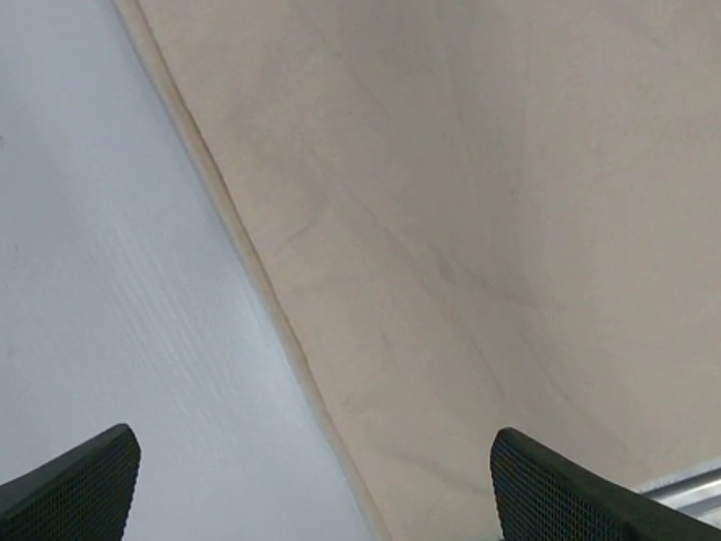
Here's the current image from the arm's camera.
**What's the spacing between the jaw tips and the tan cloth sheet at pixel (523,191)?
1: 11.6cm 2: 19.4cm**
2: 19.4cm

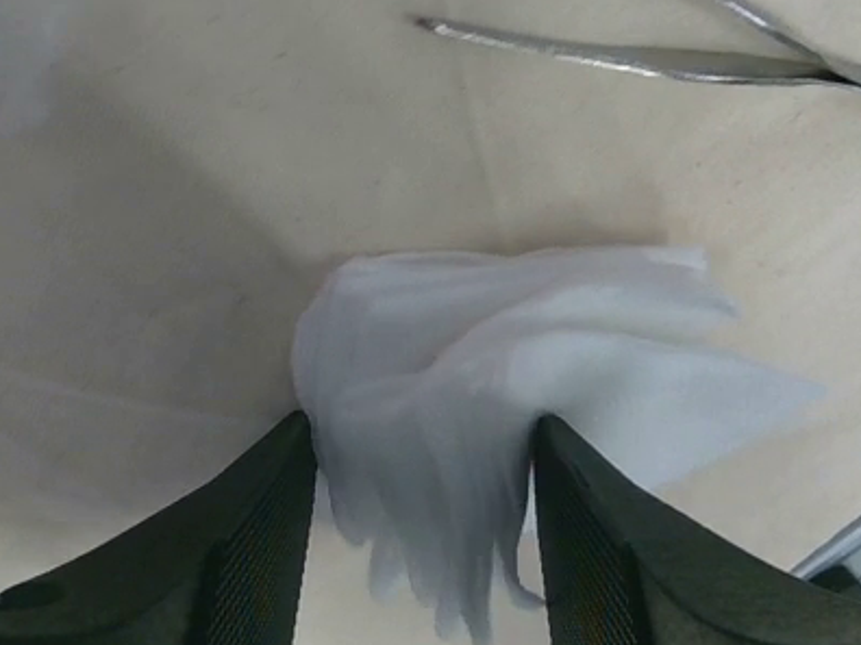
**What's the spacing between the jaw tips and the tweezers?
1: 7.8cm 2: 14.2cm 3: 4.2cm**
1: 7.8cm

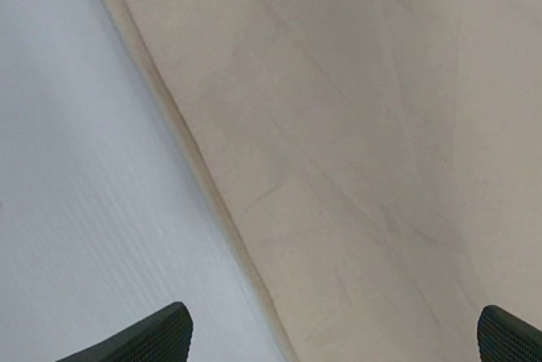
**What's the spacing between the jaw tips and the tan cloth sheet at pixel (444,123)?
1: 8.2cm 2: 16.7cm**
2: 16.7cm

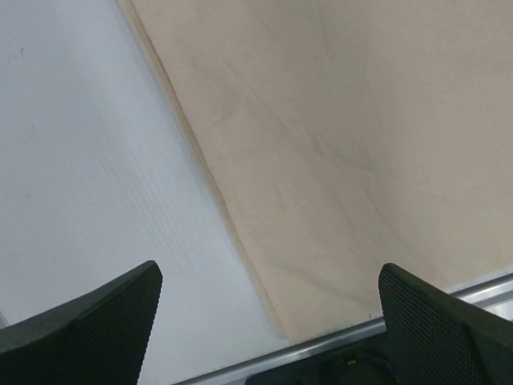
**What's the spacing between the jaw tips and the tan cloth sheet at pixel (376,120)?
1: 9.3cm 2: 18.0cm 3: 34.6cm**
2: 18.0cm

